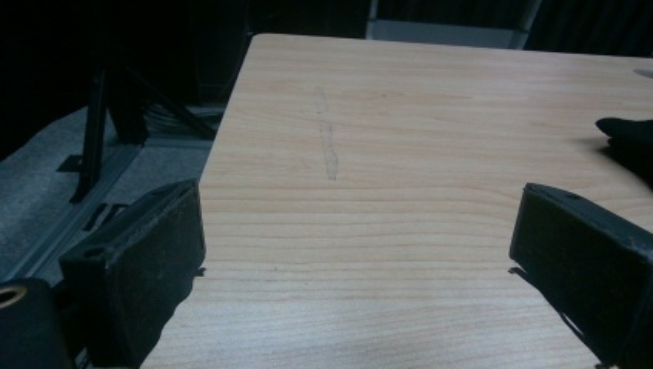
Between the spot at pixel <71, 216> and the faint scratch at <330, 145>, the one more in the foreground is the faint scratch at <330, 145>.
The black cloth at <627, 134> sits 25 cm from the camera.
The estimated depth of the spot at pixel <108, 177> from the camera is 110 cm.
